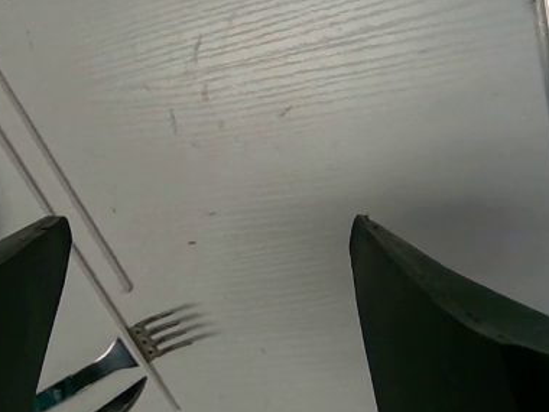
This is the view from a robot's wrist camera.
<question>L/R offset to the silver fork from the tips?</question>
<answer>0.028 m left.</answer>
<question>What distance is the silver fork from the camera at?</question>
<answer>0.337 m.</answer>
